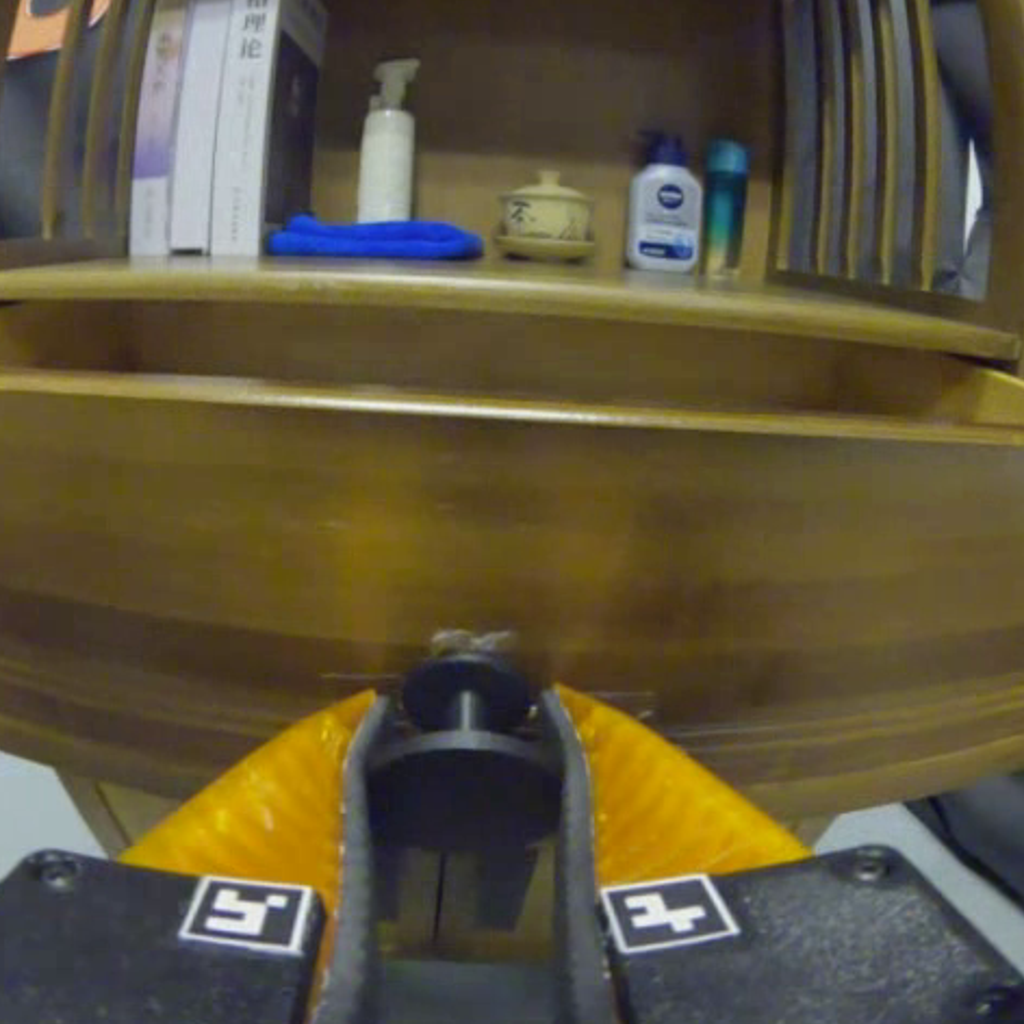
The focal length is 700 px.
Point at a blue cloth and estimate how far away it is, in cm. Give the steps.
Pixel: (382, 241)
Opposite edges: (270, 234), (480, 241)
Apparent size = sqrt((480 - 270)^2 + (241 - 234)^2) = 210 px
Real size: about 14.7 cm
Distance = focal length * real size / apparent size = 700 * 14.7 / 210 = 49.0 cm
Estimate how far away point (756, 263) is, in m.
0.599
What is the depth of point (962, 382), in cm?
29.1
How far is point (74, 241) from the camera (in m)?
0.387
